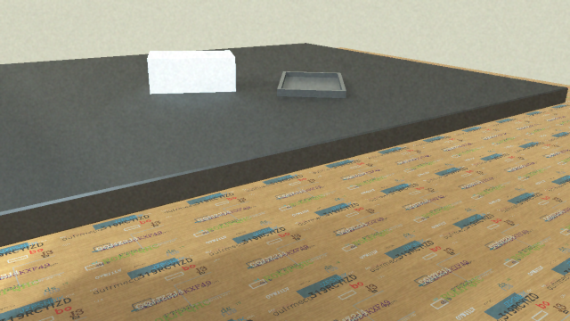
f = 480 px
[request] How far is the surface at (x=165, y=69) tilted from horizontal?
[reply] 90°
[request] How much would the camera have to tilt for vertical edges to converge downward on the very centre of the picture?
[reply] 70°
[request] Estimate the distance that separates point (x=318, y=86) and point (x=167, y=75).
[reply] 10.1 inches
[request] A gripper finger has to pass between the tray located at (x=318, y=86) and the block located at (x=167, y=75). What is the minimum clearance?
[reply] 2.8 inches
